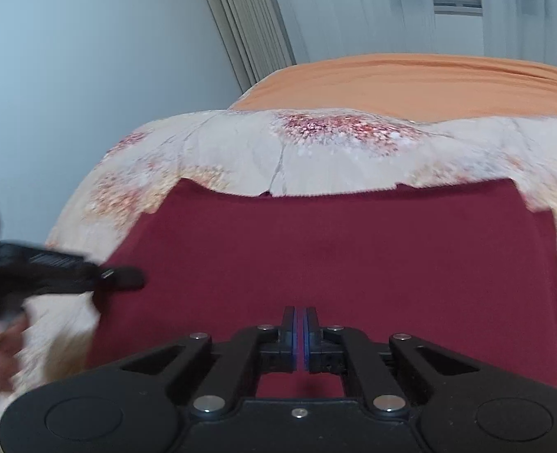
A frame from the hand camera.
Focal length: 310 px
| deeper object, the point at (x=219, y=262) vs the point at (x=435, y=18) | point at (x=435, y=18) |
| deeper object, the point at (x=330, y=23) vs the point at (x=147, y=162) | point at (x=330, y=23) |
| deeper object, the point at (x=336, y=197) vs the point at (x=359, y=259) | point at (x=336, y=197) |
